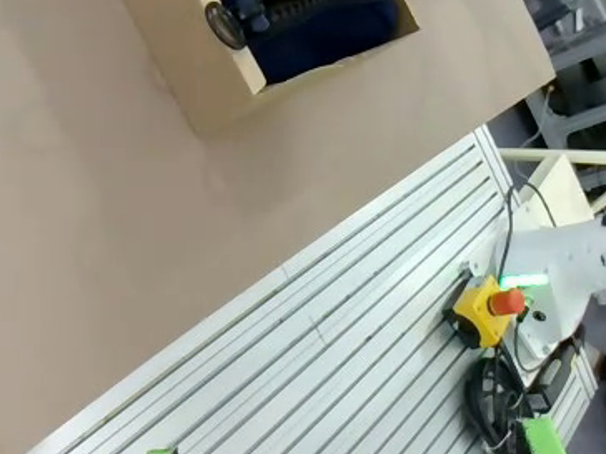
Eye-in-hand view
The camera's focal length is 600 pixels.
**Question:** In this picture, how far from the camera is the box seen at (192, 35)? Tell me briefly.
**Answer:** Maybe 0.441 m.

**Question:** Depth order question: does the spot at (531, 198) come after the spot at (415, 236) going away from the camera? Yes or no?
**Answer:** Yes

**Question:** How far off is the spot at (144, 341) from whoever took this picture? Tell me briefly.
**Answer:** The camera is 0.427 m from the spot at (144, 341).

